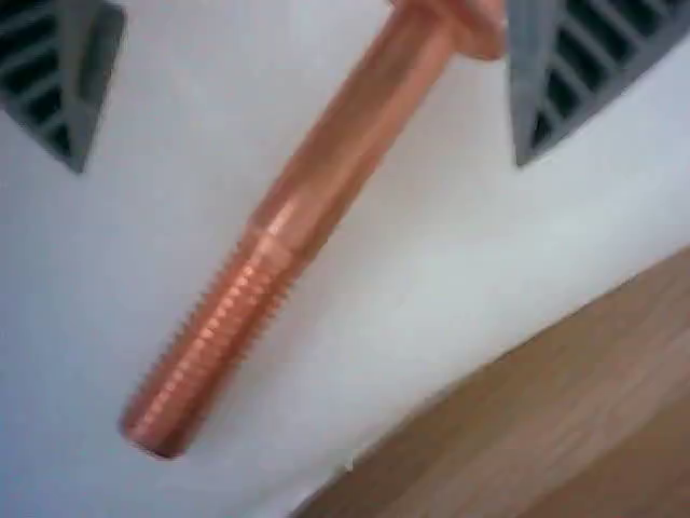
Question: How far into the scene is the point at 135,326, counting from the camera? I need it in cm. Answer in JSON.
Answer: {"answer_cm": 13.9}

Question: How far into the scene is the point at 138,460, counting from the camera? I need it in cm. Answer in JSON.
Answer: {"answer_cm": 14.8}

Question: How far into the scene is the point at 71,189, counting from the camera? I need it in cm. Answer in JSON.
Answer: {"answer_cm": 13.1}

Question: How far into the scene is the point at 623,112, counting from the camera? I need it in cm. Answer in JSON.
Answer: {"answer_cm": 11.8}

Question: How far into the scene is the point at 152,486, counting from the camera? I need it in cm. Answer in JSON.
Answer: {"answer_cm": 15.0}

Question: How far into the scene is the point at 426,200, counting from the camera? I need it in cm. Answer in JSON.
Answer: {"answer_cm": 12.6}

